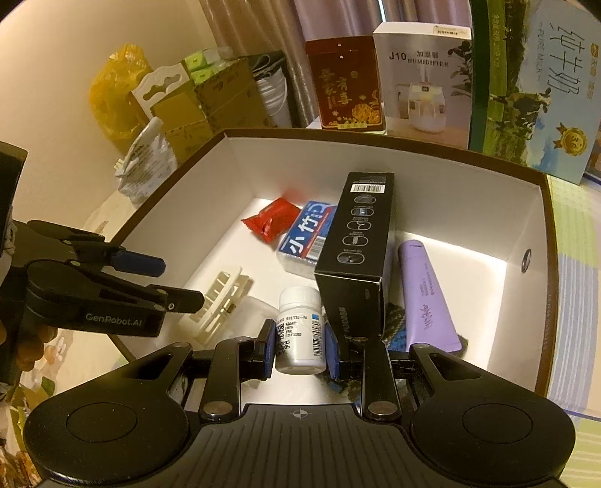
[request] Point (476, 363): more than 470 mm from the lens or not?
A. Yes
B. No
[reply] B.
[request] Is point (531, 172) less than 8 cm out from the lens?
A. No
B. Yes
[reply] A.
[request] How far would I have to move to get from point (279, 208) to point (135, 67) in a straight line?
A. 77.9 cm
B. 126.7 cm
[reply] B.
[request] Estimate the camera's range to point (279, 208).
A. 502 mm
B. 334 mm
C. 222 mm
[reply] B.
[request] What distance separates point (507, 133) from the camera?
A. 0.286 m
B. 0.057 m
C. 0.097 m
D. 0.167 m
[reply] A.
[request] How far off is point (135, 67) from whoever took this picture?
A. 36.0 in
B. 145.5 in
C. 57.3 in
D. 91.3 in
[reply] A.
